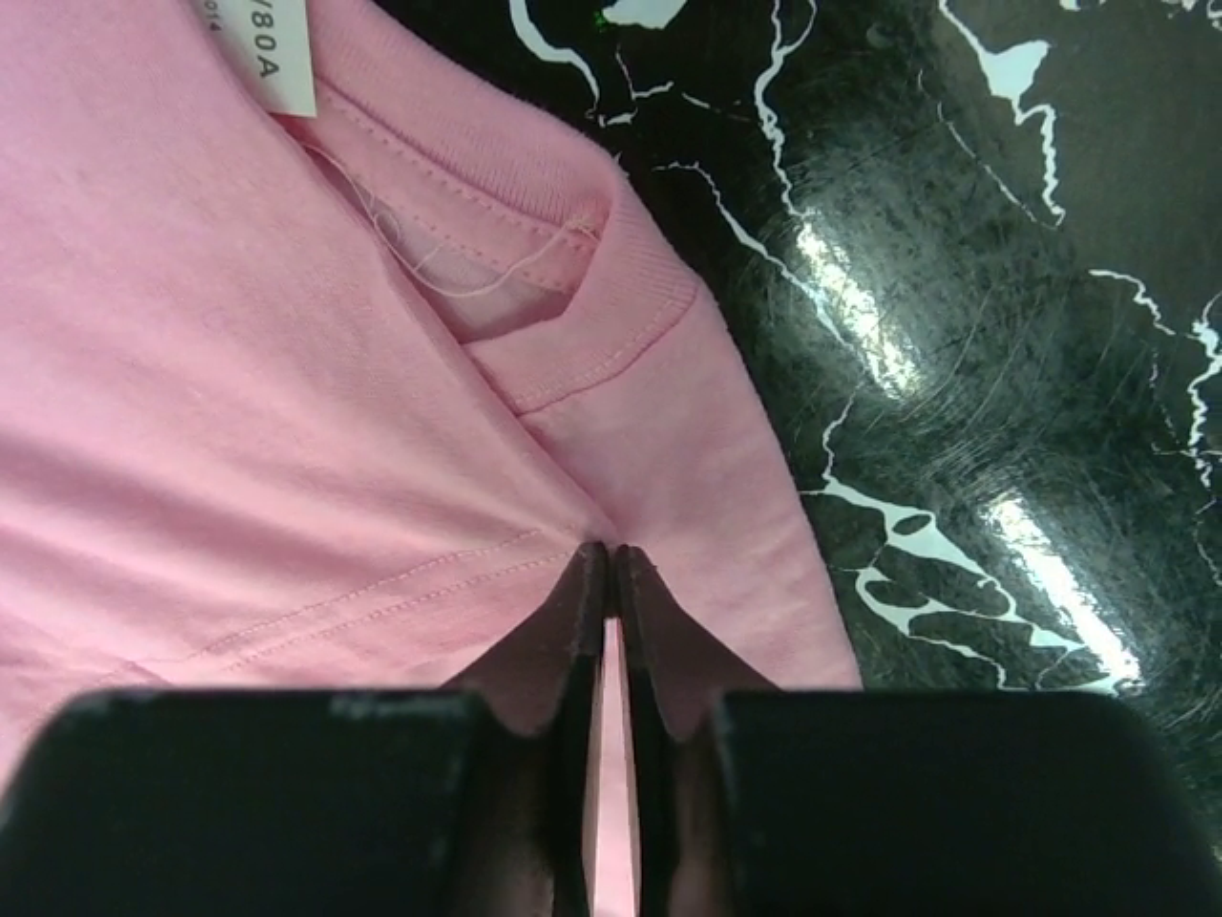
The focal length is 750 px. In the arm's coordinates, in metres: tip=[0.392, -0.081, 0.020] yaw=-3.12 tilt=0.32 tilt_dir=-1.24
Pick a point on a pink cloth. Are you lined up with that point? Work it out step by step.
Pink cloth: at (294, 467)
Going straight down, the gripper lands at: (613, 543)
Error right in the picture: about -0.062 m
Error up in the picture: about 0.019 m
Picture right, in the arm's axes = (cos(yaw), sin(yaw)) = (cos(-3.12), sin(-3.12)) = (-1.000, -0.022)
Picture up, in the arm's axes = (-sin(yaw), cos(yaw)) = (0.022, -1.000)
Move = error right * picture right + error up * picture up = -0.062 * (-1.000, -0.022) + 0.019 * (0.022, -1.000) = (0.062, -0.018) m
Goal = tip + move = (0.392, -0.081) + (0.062, -0.018) = (0.454, -0.099) m
Distance to move = sqrt(0.062^2 + (-0.018)^2) = 0.065 m
Lined up (within 0.02 m)? 0.065 >= 0.02, so no
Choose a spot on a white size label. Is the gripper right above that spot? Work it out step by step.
White size label: at (260, 37)
Going straight down, the gripper lands at: (613, 543)
Error right in the picture: about -0.049 m
Error up in the picture: about 0.092 m
Picture right, in the arm's axes = (cos(yaw), sin(yaw)) = (cos(-3.12), sin(-3.12)) = (-1.000, -0.022)
Picture up, in the arm's axes = (-sin(yaw), cos(yaw)) = (0.022, -1.000)
Move = error right * picture right + error up * picture up = -0.049 * (-1.000, -0.022) + 0.092 * (0.022, -1.000) = (0.051, -0.091) m
Goal = tip + move = (0.392, -0.081) + (0.051, -0.091) = (0.443, -0.172) m
Distance to move = sqrt(0.051^2 + (-0.091)^2) = 0.104 m
Lined up (within 0.02 m)? 0.104 >= 0.02, so no
